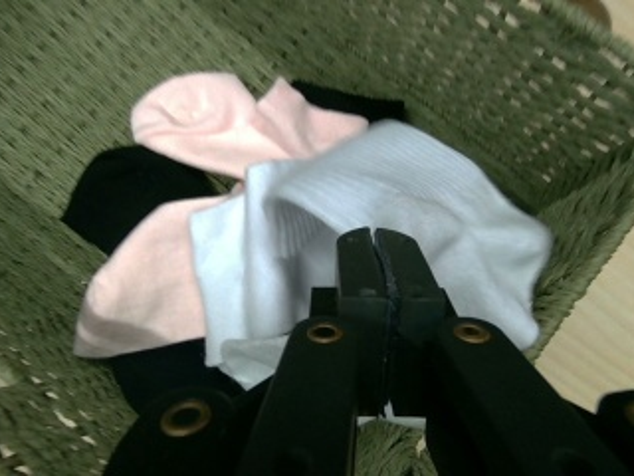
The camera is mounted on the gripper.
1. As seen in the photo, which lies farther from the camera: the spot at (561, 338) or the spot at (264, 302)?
The spot at (561, 338)
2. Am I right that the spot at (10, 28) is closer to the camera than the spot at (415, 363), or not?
No
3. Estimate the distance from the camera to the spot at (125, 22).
Roughly 288 mm
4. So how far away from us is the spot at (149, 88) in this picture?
Roughly 282 mm
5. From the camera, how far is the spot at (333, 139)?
Roughly 256 mm
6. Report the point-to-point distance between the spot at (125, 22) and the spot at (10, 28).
Roughly 75 mm
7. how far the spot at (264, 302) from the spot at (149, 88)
Roughly 173 mm
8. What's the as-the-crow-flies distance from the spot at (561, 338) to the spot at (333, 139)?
Roughly 185 mm
